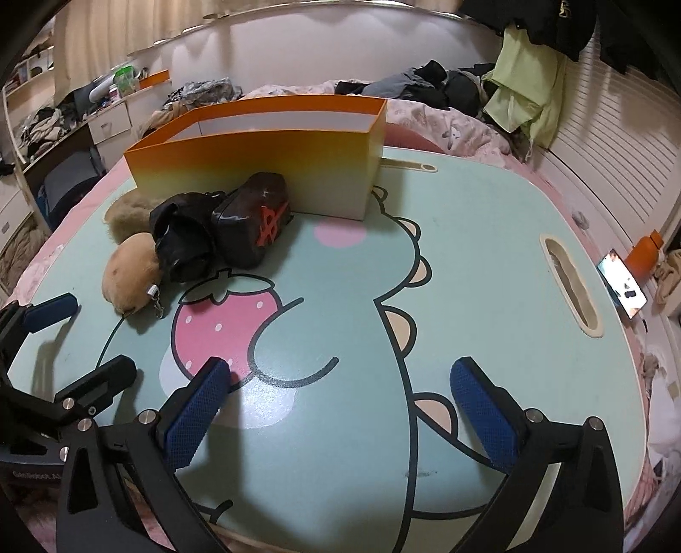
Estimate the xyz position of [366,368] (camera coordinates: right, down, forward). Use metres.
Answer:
(0.010, 0.034, 0.116)

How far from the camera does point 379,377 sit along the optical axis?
0.113m

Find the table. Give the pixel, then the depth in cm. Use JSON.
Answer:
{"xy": [469, 263], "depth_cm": 15.9}

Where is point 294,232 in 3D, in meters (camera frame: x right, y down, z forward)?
(-0.034, -0.043, 0.181)

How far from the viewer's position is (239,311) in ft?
0.457

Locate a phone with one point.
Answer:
(620, 289)

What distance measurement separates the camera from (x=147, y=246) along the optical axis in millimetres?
133

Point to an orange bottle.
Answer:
(646, 250)

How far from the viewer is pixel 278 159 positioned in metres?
0.159

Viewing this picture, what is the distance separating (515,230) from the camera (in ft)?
0.610

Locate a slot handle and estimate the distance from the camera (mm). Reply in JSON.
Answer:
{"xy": [570, 285], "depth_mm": 155}

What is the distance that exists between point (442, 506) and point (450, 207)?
207 millimetres

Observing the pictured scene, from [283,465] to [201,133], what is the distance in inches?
14.10

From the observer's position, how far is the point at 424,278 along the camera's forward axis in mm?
152

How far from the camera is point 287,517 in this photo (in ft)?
0.246

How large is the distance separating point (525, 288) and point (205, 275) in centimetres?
20.9

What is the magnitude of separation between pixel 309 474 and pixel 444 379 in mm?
73

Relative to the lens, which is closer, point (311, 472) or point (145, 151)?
point (311, 472)

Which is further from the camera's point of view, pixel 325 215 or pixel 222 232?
pixel 325 215

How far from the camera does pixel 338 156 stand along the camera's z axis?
151mm

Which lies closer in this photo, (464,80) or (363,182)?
(363,182)

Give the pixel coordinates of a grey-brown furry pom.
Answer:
(124, 215)

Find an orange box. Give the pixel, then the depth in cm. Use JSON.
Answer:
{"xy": [263, 152], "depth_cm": 15.6}
